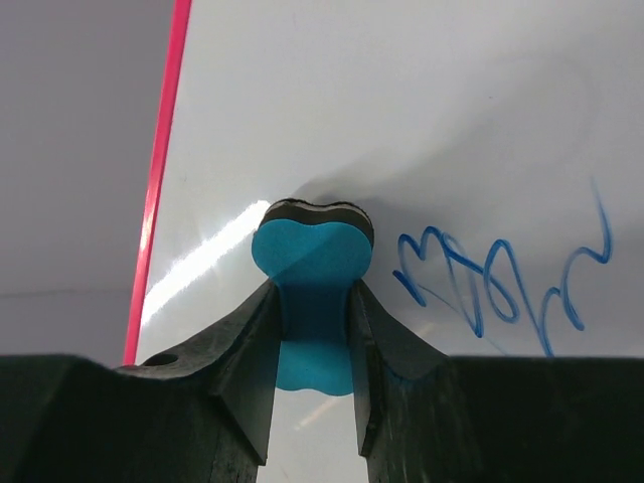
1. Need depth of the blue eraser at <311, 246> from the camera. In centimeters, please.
Around 12.5 cm
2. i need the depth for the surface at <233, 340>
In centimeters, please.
Around 8.7 cm
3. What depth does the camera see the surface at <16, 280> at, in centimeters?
Around 51.4 cm
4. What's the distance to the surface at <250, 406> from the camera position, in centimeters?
Around 8.7 cm
